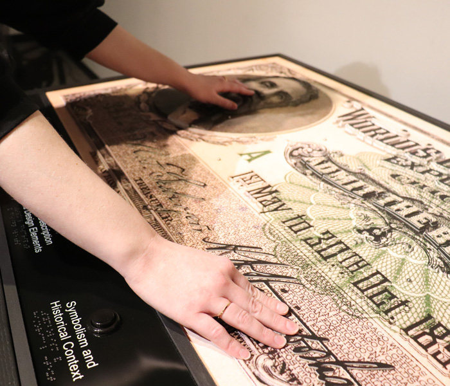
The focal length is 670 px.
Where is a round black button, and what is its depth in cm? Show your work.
Pixel: (104, 321)
Edge pixels: (88, 326), (119, 317)
Apparent size = √((119 - 88)² + (326 - 317)²) = 32 px
Real size ≈ 3.1 cm
Distance = focal length · real size / apparent size = 670 · 3.1 / 32 = 64.9 cm
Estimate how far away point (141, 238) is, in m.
0.65
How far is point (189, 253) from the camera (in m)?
0.65
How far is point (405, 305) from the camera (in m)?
0.66
